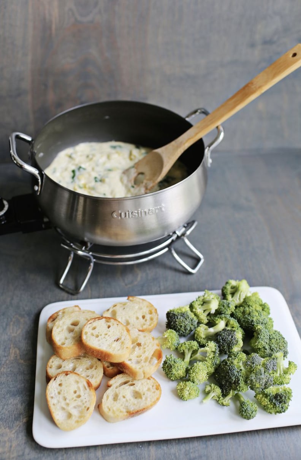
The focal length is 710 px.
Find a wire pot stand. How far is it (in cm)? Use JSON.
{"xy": [128, 256], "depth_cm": 87.0}
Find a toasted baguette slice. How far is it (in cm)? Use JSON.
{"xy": [128, 397], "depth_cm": 75.3}
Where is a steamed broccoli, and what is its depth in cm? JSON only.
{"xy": [231, 375], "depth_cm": 76.0}
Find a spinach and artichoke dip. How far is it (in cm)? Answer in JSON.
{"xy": [104, 169], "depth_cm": 92.5}
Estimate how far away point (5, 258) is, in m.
0.93
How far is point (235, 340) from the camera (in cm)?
79.3
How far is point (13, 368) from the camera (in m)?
0.80
